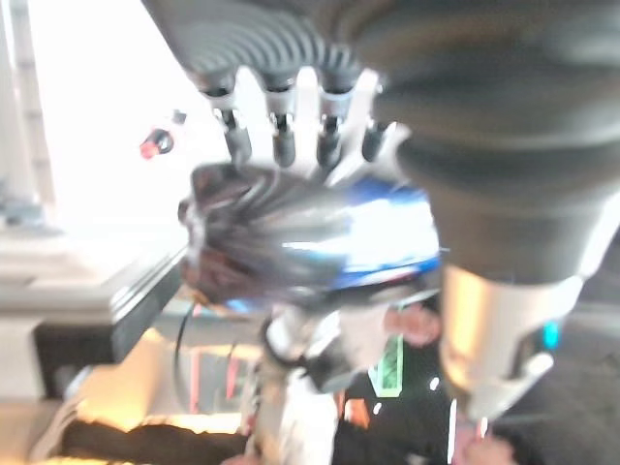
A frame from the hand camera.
dist pixel (263, 51) to pixel (198, 38) (mm) = 14
depth of pixel (509, 350) (mm) = 77
range to pixel (598, 136) (mm) = 43
z offset pixel (315, 396) from pixel (536, 64) (mm) = 208
distance from camera to pixel (263, 51) (mm) = 70
depth reading for pixel (198, 38) (mm) = 66
lens-to-pixel (454, 321) distance (mm) = 79
